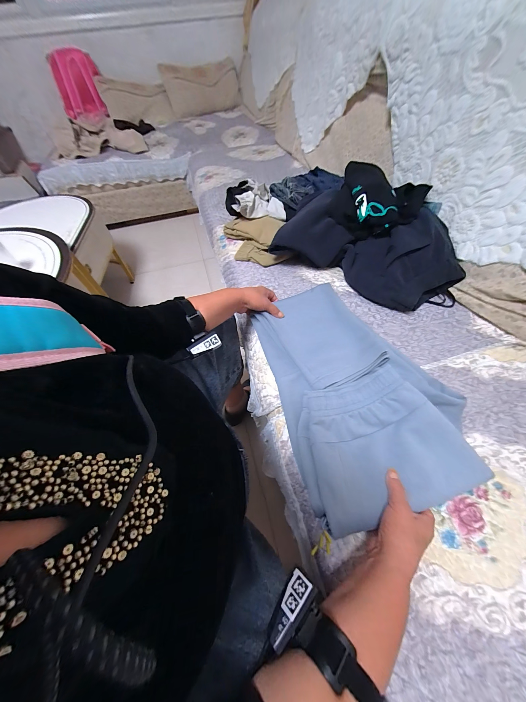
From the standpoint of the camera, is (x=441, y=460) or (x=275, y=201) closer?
(x=441, y=460)

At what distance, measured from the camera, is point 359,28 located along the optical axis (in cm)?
74.7

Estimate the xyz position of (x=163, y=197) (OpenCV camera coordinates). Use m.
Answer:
(-0.689, -1.062, 1.575)

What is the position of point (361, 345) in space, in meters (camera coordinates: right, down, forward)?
(0.218, -0.012, 0.502)

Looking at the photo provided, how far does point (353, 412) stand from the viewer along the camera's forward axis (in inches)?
16.70

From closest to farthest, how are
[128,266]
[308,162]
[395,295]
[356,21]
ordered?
[395,295] < [356,21] < [308,162] < [128,266]

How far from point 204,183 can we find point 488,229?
110.7 centimetres

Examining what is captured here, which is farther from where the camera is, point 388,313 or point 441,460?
point 388,313

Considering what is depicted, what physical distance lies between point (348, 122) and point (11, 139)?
2228 millimetres

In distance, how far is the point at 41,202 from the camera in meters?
1.107

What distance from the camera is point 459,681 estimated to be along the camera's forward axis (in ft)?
0.878

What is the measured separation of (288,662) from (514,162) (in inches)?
35.68

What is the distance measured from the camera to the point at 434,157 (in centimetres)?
60.4

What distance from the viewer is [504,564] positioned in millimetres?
323

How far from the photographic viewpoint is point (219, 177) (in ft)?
3.663

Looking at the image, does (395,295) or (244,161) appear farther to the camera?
(244,161)

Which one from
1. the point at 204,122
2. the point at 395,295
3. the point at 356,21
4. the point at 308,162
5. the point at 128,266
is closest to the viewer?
the point at 395,295

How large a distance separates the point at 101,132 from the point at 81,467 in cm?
195.9

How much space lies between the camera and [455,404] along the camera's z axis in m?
0.415

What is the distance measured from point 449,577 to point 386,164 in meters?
1.038

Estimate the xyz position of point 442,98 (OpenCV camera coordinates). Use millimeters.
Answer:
(441, -621, 557)

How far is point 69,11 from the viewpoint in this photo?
1.100 metres

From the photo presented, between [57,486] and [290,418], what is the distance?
36.4 cm
